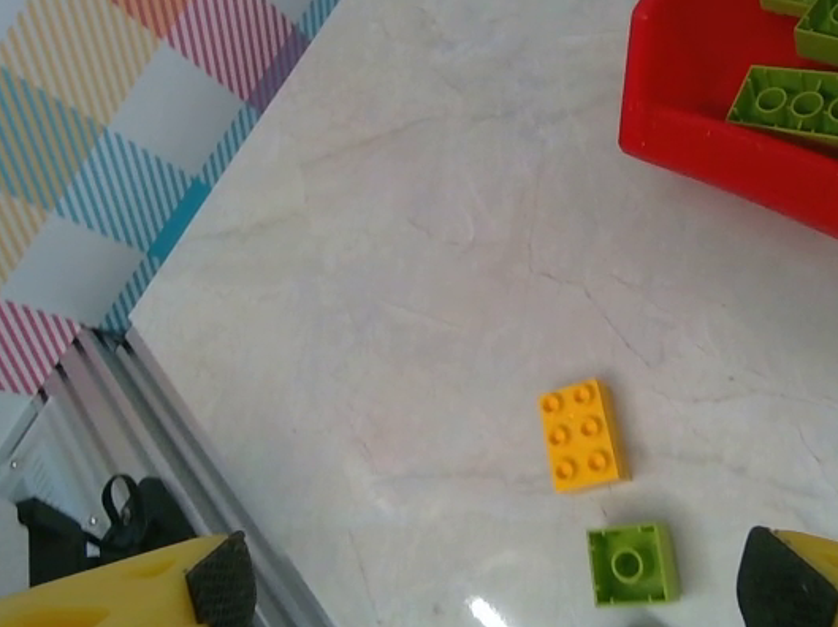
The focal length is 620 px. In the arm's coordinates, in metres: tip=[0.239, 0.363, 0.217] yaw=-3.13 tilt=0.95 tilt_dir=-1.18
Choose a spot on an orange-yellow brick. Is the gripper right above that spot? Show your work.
Orange-yellow brick: at (582, 439)
Going straight down, the gripper lands at: (723, 580)
Gap right in the image ≈ -0.050 m
Gap up in the image ≈ 0.063 m
Image right, in the arm's axes = (cos(yaw), sin(yaw)) = (cos(-3.13), sin(-3.13)) = (-1.000, -0.012)
Image up, in the arm's axes = (-sin(yaw), cos(yaw)) = (0.012, -1.000)
Move = gap right × image right + gap up × image up = -0.050 × (-1.000, -0.012) + 0.063 × (0.012, -1.000) = (0.051, -0.062) m
New position = tip + move = (0.239, 0.363) + (0.051, -0.062) = (0.290, 0.301) m
Length of the move = √(0.051² + (-0.062)²) = 0.080 m
Lined up (within 0.02 m)? 0.080 ≥ 0.02, so no
